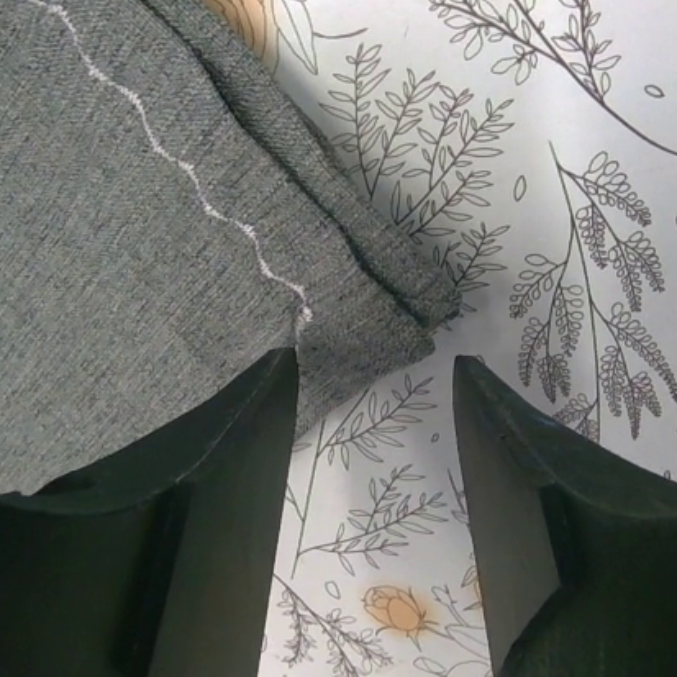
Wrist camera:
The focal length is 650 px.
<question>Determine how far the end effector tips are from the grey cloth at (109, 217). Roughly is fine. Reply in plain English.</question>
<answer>I'd put it at 8 cm.</answer>
